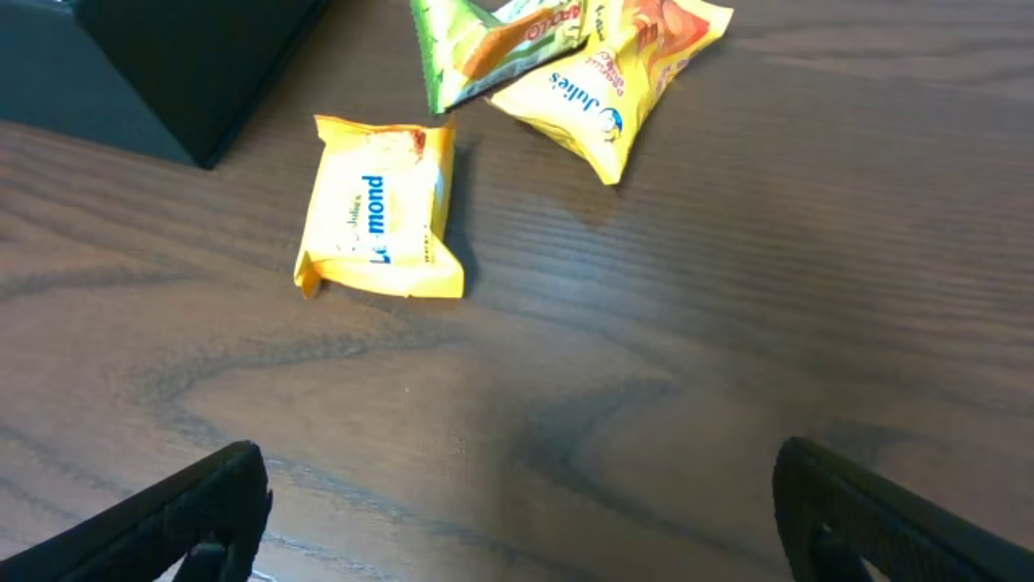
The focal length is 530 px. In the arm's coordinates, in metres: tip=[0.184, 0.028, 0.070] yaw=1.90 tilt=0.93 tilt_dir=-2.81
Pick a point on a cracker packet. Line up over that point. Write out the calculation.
Cracker packet: at (482, 46)
Going straight down, the gripper lands at: (513, 521)
Error right in the image ≈ -0.014 m
Error up in the image ≈ 0.187 m
Image right, in the arm's axes = (cos(yaw), sin(yaw)) = (cos(1.90), sin(1.90)) = (-0.323, 0.946)
Image up, in the arm's axes = (-sin(yaw), cos(yaw)) = (-0.946, -0.323)
Move = error right × image right + error up × image up = -0.014 × (-0.323, 0.946) + 0.187 × (-0.946, -0.323) = (-0.172, -0.074) m
Target = tip + move = (0.184, 0.028) + (-0.172, -0.074) = (0.012, -0.046) m
Distance to move = √((-0.172)² + (-0.074)²) = 0.187 m
Lined up already (within 0.02 m)? 0.187 ≥ 0.02, so no
